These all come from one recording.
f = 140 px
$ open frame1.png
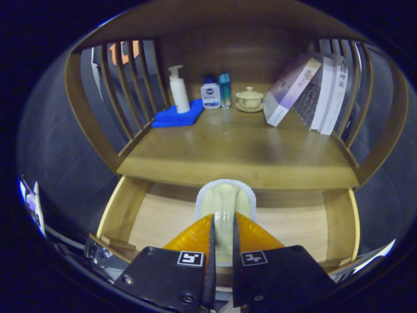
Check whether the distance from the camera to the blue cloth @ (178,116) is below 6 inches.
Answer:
No.
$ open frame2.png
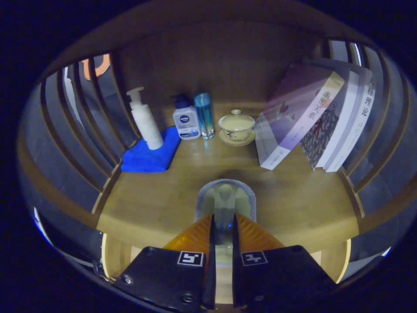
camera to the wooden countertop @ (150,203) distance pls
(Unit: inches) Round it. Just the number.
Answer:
9
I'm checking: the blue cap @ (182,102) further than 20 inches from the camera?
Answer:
No.
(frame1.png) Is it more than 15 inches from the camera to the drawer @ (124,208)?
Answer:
No.
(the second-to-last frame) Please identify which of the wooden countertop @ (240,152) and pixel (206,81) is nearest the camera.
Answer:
wooden countertop @ (240,152)
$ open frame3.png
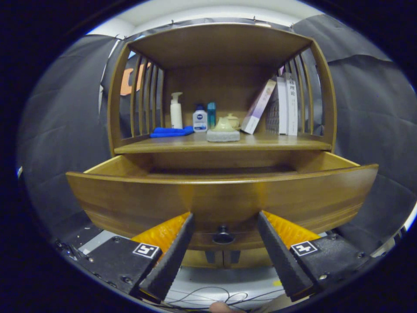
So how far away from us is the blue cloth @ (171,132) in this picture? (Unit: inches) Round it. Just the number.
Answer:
19
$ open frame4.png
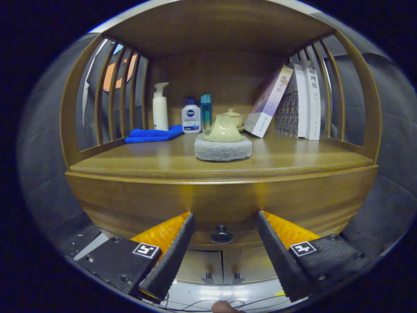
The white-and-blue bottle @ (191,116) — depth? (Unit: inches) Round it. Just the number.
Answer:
17
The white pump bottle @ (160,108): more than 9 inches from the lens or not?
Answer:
Yes.
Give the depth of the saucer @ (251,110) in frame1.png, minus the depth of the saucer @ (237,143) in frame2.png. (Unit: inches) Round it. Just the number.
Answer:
3
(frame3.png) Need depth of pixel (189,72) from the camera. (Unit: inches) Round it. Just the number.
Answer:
21
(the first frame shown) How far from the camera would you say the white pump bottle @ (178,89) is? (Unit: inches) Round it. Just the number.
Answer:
15
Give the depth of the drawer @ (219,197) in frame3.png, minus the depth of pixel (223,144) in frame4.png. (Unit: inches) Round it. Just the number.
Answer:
-1
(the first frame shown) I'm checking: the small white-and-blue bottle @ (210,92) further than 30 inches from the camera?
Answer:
No.
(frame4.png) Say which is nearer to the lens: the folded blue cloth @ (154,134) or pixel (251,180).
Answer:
pixel (251,180)
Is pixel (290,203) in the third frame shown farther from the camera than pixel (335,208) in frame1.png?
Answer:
No.
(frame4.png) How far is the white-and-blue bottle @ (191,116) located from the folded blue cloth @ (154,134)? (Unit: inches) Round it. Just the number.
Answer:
6
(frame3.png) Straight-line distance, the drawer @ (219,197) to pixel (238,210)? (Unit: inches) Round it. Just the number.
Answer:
1
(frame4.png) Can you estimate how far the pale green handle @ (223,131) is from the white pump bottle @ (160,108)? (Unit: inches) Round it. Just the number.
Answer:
12
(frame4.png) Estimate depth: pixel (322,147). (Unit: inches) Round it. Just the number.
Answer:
8
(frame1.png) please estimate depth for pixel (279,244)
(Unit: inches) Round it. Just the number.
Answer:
3
